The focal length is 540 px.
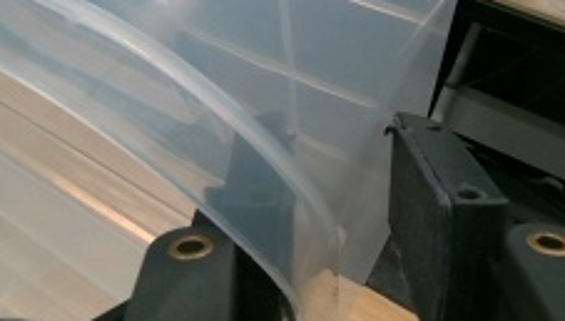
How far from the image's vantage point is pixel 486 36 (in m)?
1.634

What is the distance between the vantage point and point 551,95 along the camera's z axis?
65.12 inches

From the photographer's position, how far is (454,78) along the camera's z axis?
1.524 m

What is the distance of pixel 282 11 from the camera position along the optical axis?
12.1cm

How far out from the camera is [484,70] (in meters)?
1.673

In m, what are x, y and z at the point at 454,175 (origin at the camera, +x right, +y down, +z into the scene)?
(0.026, 0.002, 0.082)

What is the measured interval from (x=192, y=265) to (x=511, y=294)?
0.041m

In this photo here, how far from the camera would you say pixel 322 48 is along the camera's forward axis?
0.392ft

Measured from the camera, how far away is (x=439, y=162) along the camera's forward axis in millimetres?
86

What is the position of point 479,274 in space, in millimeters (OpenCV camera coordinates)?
(28, 16, 77)

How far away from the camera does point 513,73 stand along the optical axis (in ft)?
5.439

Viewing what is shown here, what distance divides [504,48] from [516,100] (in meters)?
0.175

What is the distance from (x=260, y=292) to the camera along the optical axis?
83 mm

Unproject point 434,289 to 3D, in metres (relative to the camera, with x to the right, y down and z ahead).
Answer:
(0.022, 0.019, 0.080)
